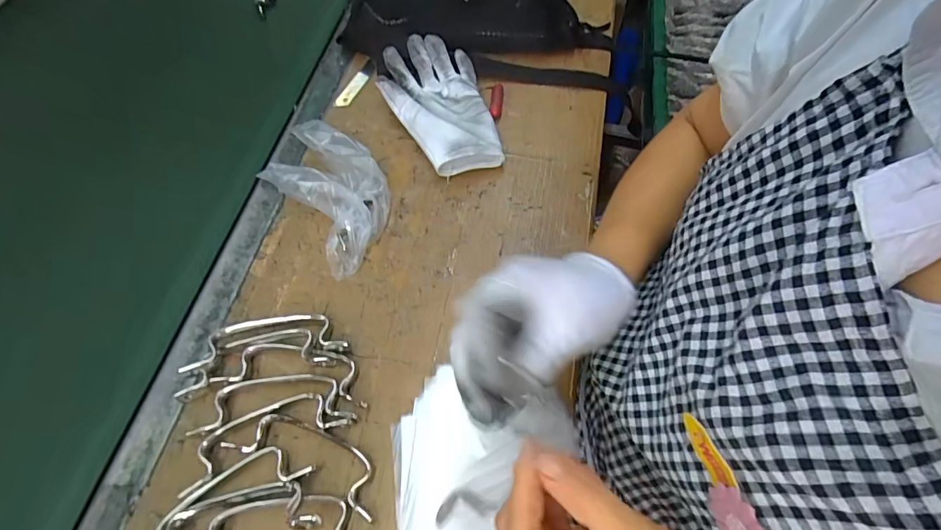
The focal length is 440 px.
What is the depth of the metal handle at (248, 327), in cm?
37.4
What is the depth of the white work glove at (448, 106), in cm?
48.7
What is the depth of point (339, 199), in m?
0.430
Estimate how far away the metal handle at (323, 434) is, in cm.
33.3
